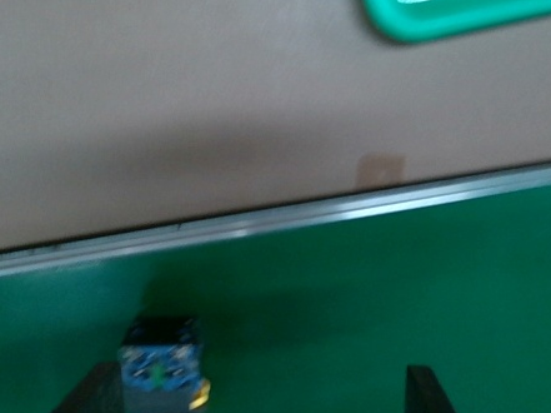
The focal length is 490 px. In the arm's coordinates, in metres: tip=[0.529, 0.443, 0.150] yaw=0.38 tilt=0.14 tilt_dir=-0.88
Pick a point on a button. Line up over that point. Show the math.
Button: pixel (160, 397)
Going straight down, the gripper lands at: (270, 279)
Offset right in the picture ≈ -0.053 m
Offset up in the picture ≈ -0.050 m
Picture right, in the arm's axes = (cos(yaw), sin(yaw)) = (cos(0.38), sin(0.38)) = (0.929, 0.371)
Picture up, in the arm's axes = (-sin(yaw), cos(yaw)) = (-0.371, 0.929)
Move = offset right × picture right + offset up × picture up = -0.053 × (0.929, 0.371) + (-0.050) × (-0.371, 0.929) = (-0.031, -0.066) m
Target = tip + move = (0.529, 0.443) + (-0.031, -0.066) = (0.498, 0.377) m
Length of the move = √((-0.031)² + (-0.066)²) = 0.073 m
Lined up before the move (within 0.02 m)? 0.073 ≥ 0.02, so no
